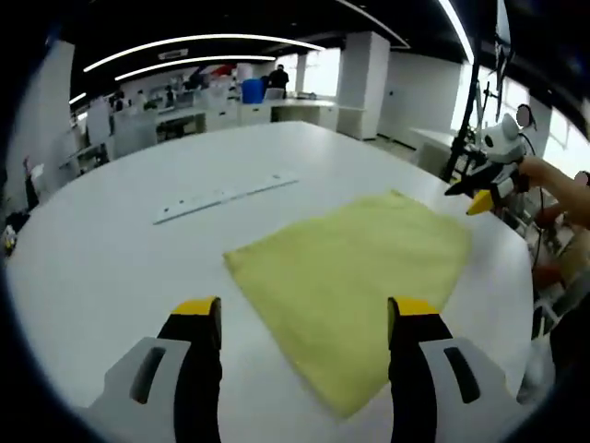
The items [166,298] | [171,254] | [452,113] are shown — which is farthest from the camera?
[452,113]

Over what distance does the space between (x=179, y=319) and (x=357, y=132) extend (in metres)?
4.25

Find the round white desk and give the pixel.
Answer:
(111, 249)

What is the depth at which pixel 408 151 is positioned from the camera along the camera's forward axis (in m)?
3.76

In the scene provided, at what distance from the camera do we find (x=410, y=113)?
3588 millimetres

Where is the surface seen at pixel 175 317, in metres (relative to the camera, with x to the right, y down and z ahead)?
(-0.063, 0.050, 0.073)

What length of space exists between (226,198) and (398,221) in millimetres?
301

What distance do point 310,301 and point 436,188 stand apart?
49.2 centimetres

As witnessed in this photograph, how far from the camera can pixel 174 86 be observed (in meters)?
3.83

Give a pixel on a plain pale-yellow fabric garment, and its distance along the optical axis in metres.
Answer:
[355,268], 0.223 metres

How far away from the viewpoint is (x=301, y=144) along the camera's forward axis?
0.63m

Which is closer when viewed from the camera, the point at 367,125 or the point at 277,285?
the point at 277,285

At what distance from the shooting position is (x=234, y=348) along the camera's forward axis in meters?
0.14

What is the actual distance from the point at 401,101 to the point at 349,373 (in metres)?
5.08

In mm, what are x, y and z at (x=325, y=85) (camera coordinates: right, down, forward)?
(648, -3670, 4556)

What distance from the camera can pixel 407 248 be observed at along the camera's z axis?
0.26m

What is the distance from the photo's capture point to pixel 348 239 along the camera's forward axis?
263 millimetres

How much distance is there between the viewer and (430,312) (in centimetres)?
7.8

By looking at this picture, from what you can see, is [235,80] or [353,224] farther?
[235,80]
